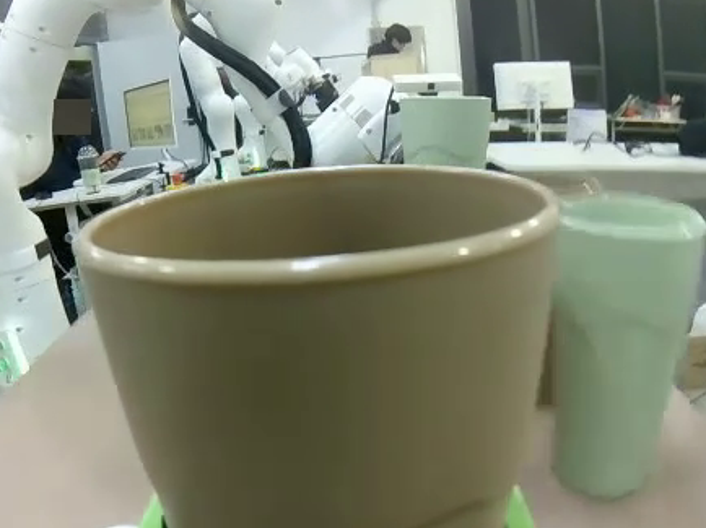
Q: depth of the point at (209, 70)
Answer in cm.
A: 223.6 cm
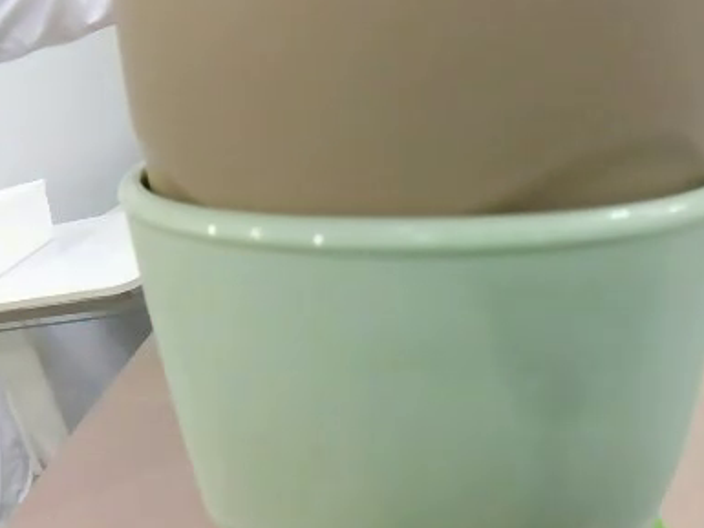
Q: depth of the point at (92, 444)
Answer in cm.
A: 56.6 cm
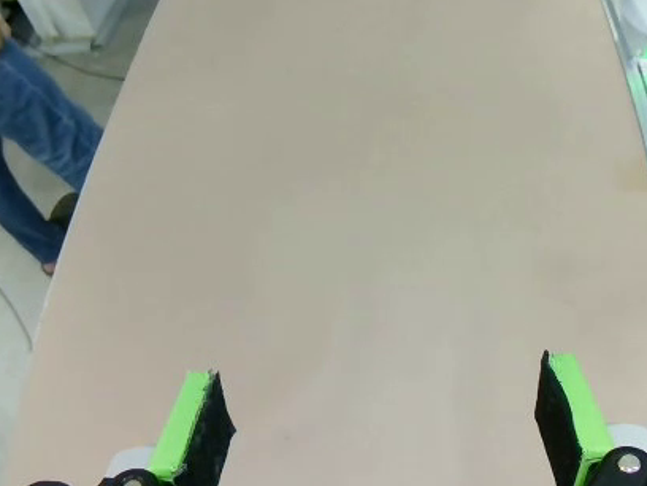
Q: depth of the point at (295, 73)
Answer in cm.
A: 63.6 cm
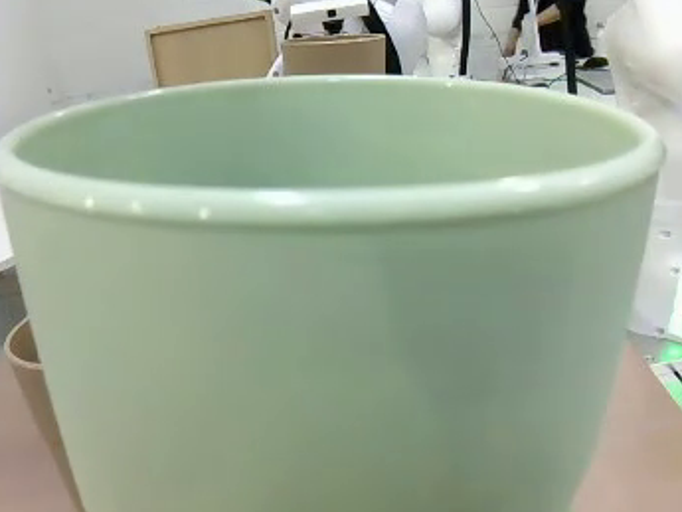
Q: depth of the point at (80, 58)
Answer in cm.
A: 338.0 cm
